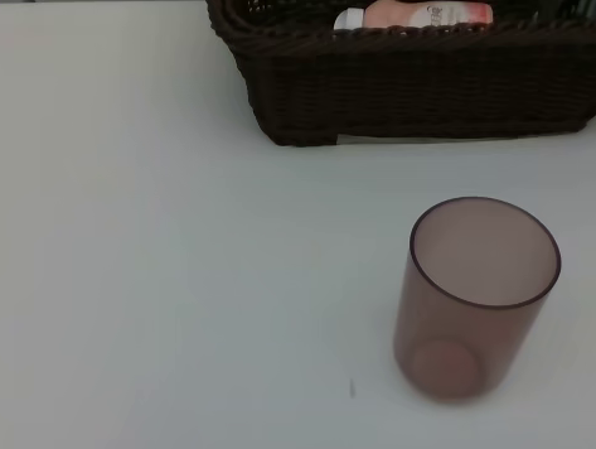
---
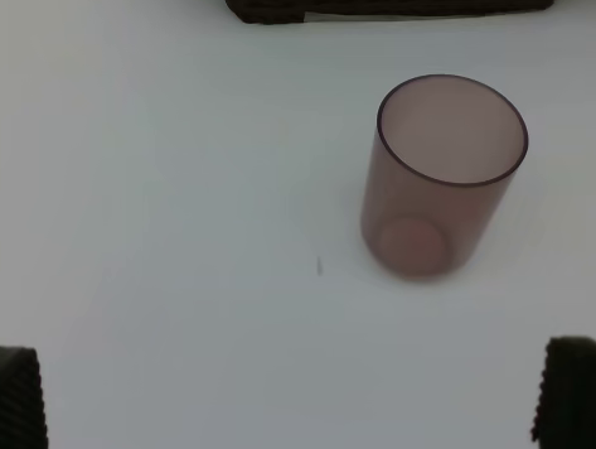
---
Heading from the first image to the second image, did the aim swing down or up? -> down
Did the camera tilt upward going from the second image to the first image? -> yes
